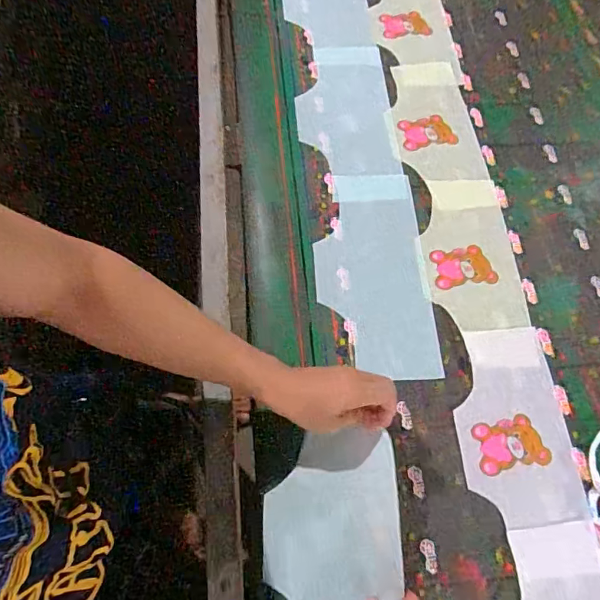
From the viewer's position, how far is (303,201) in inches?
26.90

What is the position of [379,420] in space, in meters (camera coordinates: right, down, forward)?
(0.083, 0.125, 0.480)

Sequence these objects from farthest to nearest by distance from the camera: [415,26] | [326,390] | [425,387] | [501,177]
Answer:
[415,26] → [501,177] → [425,387] → [326,390]

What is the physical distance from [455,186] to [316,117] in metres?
0.247

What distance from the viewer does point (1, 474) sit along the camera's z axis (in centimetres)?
32.4

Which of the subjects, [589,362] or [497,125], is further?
[497,125]

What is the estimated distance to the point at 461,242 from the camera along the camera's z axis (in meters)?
0.658

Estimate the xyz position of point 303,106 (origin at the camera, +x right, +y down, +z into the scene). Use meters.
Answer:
(0.005, -0.313, 0.751)

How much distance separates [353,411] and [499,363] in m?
0.238

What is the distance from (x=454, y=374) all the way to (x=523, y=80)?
1.754 ft

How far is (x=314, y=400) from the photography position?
47.1cm

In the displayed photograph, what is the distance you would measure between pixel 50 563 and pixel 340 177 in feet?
1.878

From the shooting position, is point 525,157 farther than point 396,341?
Yes

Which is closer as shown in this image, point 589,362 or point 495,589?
point 495,589

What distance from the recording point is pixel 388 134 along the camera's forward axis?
731 millimetres

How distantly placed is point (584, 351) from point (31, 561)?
644 mm

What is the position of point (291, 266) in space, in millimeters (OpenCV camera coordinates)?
(-12, -47, 653)

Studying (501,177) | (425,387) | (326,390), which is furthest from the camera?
(501,177)

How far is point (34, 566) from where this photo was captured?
35.5 centimetres

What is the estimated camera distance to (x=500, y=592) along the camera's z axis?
1.664 ft

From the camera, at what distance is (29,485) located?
360 millimetres

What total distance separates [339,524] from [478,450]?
0.191 metres

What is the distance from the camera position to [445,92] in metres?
0.765
